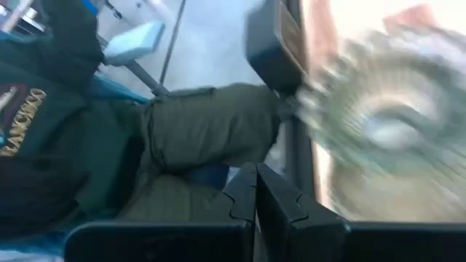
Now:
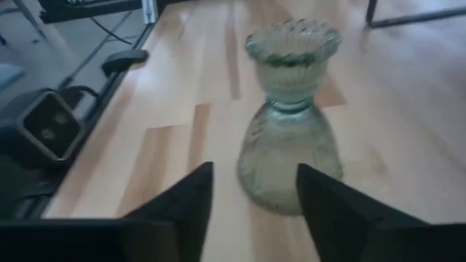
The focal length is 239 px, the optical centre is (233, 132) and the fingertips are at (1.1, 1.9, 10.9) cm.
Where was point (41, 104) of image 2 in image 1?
[283, 20]
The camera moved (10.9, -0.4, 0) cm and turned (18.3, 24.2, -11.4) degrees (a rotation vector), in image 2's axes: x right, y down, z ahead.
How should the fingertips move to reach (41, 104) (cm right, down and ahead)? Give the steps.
Match in image 1: (283, 20)
Lens distortion: small
Without the rotation = (283, 20) rotated by (-18.3, -24.2, 11.4) degrees = (193, 106)
Shift in x = 193 - 41 = 152 px
Pixels from centre = 193 - 233 = -40 px
Depth = (focal length * move right - pixels from centre * move ahead) / shift = (239 * 10.9 - (-40) * 0) / 152 = (2605.1 - 0) / 152 = 2605.1 / 152 = 17.1 cm
Right of the camera = (x - centre x) * depth / focal length = (41 - 233) * 17.1 / 239 = -13.7 cm
Down from the camera = (y - centre y) * depth / focal length = (104 - 132) * 17.1 / 239 = -2.0 cm
Offset = (right, down, depth) - fingertips = (-13.7, -2.0, 17.1) - (1.1, 1.9, 10.9) = (-14.8, -3.9, 6.2) cm
Between the fingers? no
